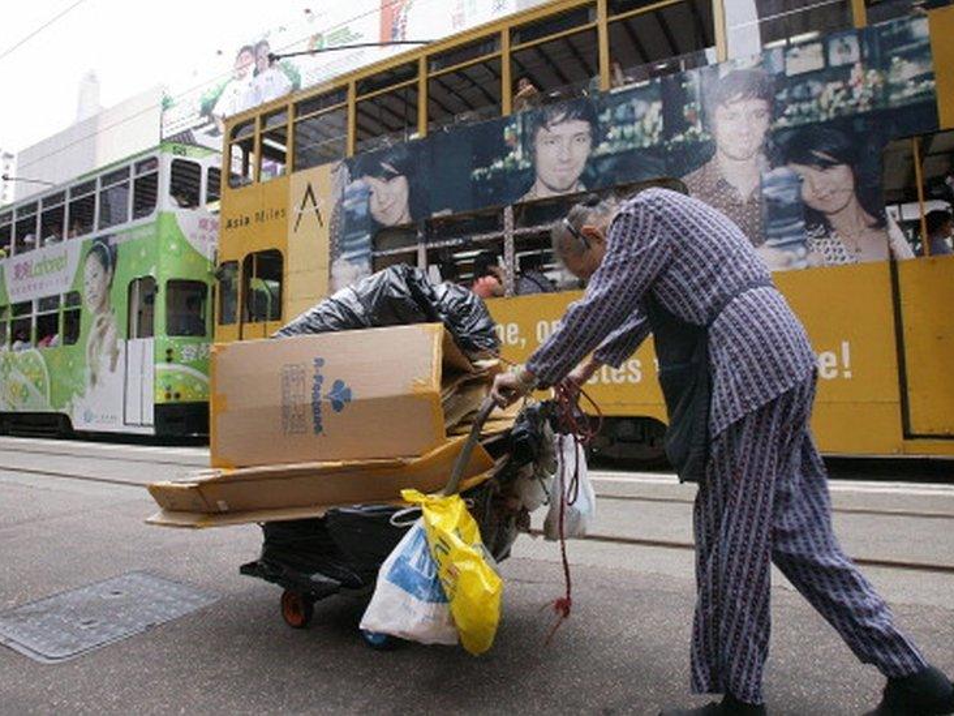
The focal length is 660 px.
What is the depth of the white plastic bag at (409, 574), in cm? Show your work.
Edge pixels: (419, 519), (418, 643)
Real size: about 31.6 cm
Apparent size = sqrt((419 - 418)^2 + (643 - 519)^2) = 124 px
Depth = focal length * real size / apparent size = 660 * 31.6 / 124 = 168.2 cm
